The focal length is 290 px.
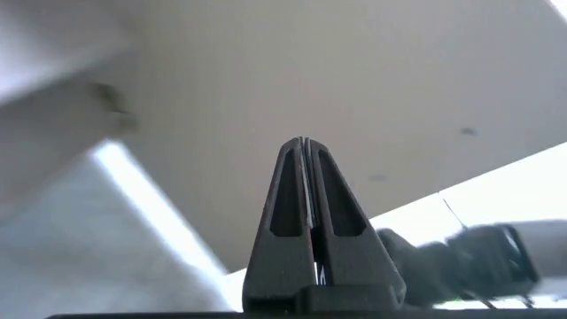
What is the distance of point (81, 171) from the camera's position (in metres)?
0.702

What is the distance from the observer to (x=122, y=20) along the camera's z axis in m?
0.424

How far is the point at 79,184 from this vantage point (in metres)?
0.696
